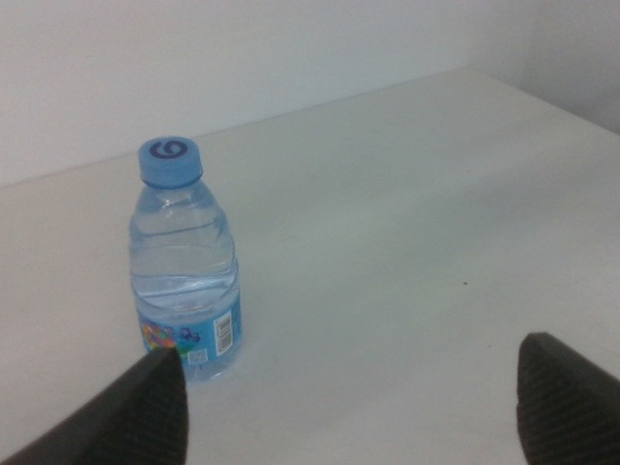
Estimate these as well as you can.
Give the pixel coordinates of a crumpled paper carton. Crumpled paper carton not visible
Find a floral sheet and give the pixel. Floral sheet not visible
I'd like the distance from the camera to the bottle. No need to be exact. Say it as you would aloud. Thirty-three centimetres
